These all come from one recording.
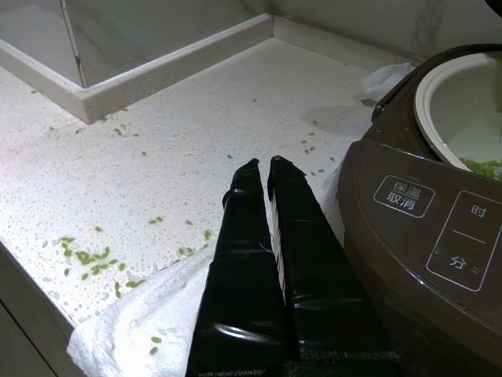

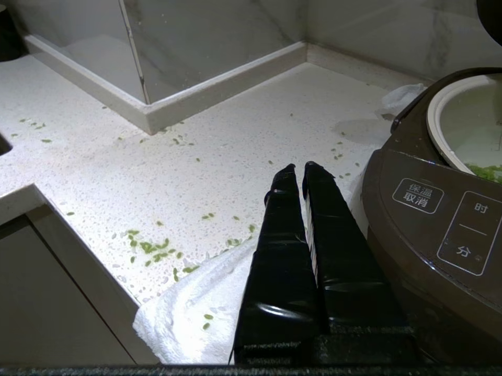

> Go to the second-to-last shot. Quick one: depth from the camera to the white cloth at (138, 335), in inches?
12.6
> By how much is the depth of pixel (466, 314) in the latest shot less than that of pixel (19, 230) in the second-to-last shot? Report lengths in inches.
10.9
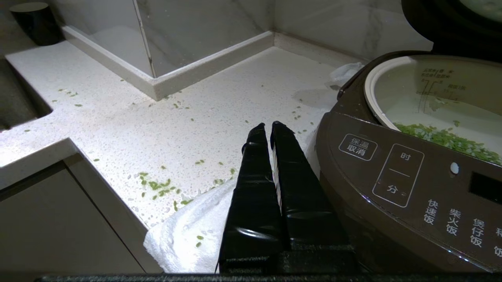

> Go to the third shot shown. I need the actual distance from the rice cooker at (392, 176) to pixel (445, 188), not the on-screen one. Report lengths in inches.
1.1
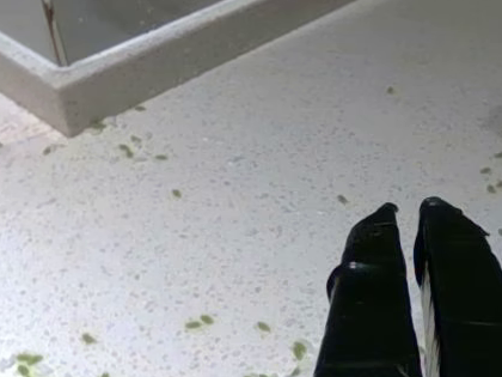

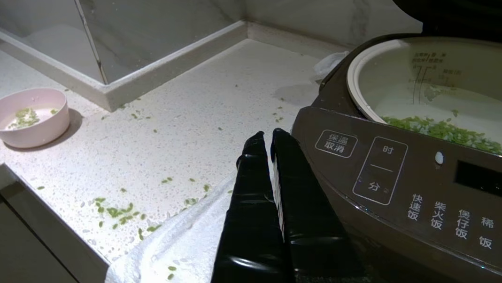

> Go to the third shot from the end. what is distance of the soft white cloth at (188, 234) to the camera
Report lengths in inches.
12.7
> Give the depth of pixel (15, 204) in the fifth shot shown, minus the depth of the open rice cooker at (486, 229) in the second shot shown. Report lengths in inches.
14.0
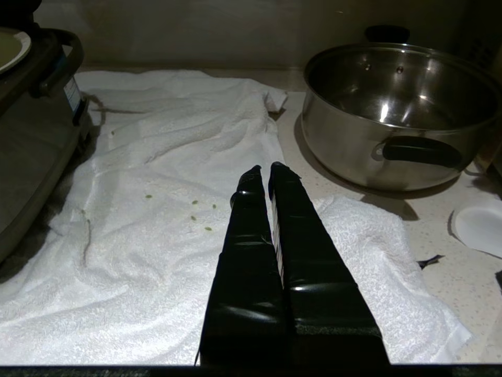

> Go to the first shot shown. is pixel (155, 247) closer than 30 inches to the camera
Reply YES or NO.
YES.
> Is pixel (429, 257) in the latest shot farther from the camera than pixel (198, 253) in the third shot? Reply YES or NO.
YES.
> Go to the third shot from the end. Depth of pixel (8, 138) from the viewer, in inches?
23.0
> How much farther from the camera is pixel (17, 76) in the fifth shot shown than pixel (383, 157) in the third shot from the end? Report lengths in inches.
4.2
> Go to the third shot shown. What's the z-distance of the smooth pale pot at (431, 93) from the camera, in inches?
14.7
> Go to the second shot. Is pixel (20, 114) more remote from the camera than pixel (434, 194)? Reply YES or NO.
YES.
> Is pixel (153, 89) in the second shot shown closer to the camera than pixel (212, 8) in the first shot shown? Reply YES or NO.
YES.
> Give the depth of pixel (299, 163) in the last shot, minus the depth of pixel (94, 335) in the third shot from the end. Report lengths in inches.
2.9
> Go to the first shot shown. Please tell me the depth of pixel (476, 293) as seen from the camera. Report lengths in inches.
5.6
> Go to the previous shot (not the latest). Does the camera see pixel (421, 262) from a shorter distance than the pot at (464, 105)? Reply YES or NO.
YES.
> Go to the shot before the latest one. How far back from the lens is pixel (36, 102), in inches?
20.8
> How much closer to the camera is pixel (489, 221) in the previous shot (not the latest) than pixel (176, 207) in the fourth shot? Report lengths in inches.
14.5
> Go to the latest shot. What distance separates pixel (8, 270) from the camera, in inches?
14.1
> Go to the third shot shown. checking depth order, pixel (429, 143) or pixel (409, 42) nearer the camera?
pixel (429, 143)
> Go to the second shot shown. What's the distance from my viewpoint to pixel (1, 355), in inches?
23.7
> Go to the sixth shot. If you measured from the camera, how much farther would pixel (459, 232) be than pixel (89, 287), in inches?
2.7
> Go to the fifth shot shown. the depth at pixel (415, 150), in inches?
6.9
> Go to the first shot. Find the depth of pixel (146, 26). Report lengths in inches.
22.1
